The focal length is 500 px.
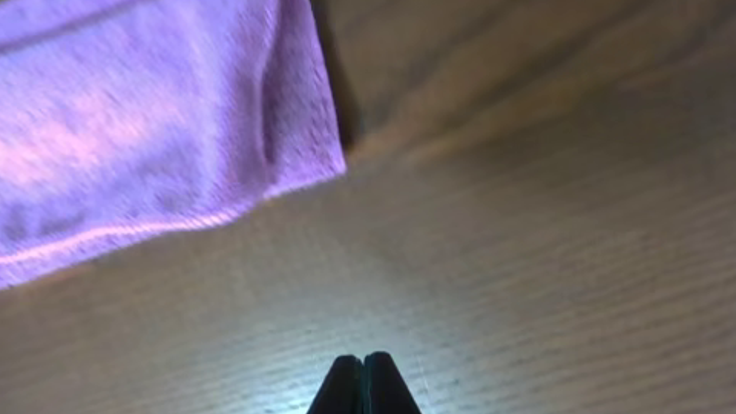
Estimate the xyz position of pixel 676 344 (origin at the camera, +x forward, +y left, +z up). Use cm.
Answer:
(16.6, -10.2, -4.5)

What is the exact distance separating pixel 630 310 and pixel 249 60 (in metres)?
0.15

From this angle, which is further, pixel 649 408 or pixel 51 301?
pixel 51 301

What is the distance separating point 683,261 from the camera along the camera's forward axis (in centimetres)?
16.5

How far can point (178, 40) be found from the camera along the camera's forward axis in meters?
0.16

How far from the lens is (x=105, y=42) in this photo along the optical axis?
0.558ft

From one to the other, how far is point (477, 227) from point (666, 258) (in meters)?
0.06

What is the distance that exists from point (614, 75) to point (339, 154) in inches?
3.79

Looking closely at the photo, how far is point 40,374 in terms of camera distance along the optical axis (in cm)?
21.1

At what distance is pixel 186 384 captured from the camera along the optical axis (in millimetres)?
198

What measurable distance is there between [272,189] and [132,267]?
0.248 ft

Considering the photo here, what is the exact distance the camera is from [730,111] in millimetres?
163

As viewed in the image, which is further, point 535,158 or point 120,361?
point 120,361

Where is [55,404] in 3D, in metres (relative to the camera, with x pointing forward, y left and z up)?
(0.209, 0.135, -0.085)

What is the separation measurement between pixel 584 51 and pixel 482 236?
0.07 metres

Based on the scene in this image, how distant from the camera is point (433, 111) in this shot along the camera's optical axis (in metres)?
0.18

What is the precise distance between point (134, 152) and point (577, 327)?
16.8 centimetres

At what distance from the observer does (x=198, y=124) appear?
0.536 ft

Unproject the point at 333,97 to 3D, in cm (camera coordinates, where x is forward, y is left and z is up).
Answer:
(18.6, 1.3, 4.1)

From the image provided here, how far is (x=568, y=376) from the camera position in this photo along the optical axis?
0.17m

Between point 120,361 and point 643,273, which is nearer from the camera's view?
point 643,273
